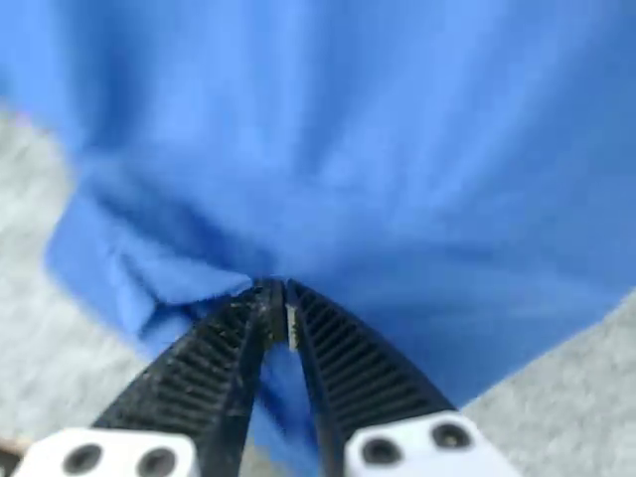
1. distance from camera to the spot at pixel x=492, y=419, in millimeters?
About 147 mm.
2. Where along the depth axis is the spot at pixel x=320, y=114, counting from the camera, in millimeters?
About 108 mm.
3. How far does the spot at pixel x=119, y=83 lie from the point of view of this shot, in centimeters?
About 10.4 cm.
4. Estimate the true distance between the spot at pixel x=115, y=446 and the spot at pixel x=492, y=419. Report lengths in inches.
About 4.7 in.
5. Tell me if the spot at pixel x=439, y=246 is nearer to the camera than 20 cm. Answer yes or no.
Yes.
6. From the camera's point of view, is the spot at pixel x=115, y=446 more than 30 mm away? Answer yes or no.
Yes.
